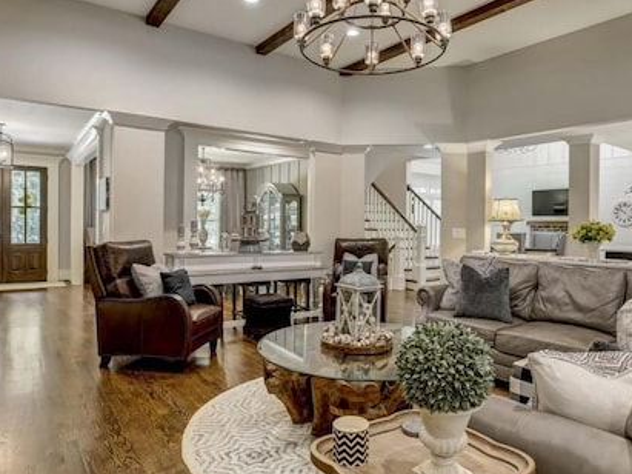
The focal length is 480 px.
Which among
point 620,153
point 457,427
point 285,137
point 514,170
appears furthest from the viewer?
point 514,170

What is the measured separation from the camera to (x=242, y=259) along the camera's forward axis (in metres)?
6.07

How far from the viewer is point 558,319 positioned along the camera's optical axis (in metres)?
3.92

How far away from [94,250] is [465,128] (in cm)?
483

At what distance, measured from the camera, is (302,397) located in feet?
10.1

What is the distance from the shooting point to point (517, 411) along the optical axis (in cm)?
155

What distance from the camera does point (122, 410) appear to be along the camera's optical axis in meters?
3.43

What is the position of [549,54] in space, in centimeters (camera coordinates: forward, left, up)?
(554, -276, 215)

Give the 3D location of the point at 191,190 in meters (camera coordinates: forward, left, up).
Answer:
(6.12, 1.54, 0.59)

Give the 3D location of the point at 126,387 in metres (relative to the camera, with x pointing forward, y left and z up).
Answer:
(3.89, 1.47, -1.17)

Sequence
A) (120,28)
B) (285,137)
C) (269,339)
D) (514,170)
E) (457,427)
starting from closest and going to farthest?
(457,427), (269,339), (120,28), (285,137), (514,170)

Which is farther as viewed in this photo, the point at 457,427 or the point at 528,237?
the point at 528,237

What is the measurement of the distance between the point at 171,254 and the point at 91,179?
4.59 m

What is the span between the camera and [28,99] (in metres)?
4.87

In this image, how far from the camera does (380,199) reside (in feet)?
30.8

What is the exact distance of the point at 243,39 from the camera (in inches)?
232

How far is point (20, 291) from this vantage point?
8.72 meters

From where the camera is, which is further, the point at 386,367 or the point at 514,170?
the point at 514,170

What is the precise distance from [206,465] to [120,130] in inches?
157

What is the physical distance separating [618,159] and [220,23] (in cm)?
902

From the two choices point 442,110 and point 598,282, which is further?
point 442,110

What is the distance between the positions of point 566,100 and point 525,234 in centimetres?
687

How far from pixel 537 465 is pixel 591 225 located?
155 inches
